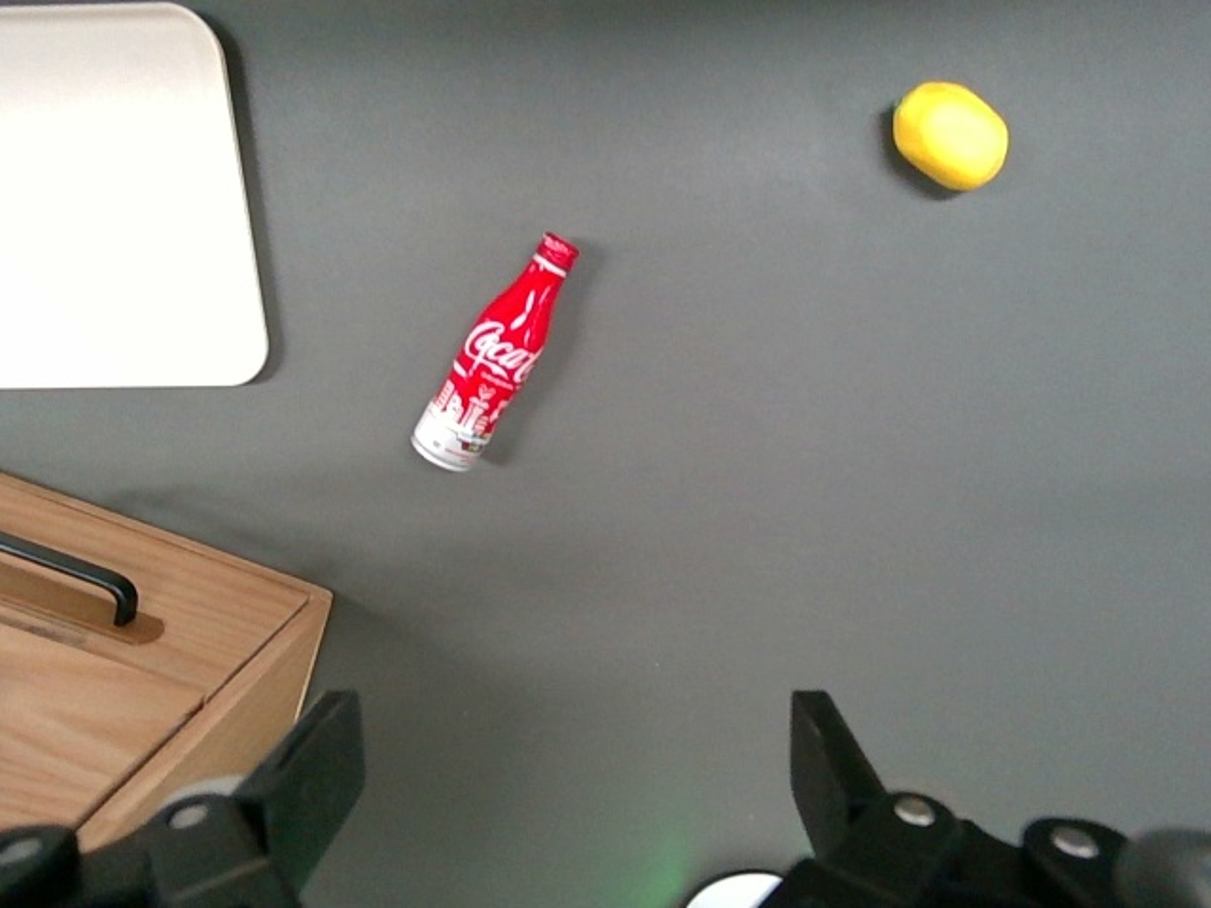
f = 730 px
**A person stands in front of the camera, facing it. Which of their hands, right or left, is nearer to the yellow fruit located at (952, 137)?
A. right B. left**
B

**With image rows numbered from the top starting at zero, is the row number of the bottle located at (502, 349) larger than that of the yellow fruit located at (952, 137)?
A. no B. yes**
B

**Once the picture is rotated 180 degrees, which would have the larger top-origin y pixel value, the yellow fruit located at (952, 137) or the bottle located at (502, 349)?
A. the bottle B. the yellow fruit**
B

**Which image direction, right or left, takes a centred tool away from the yellow fruit located at (952, 137)?
A. right B. left**
B

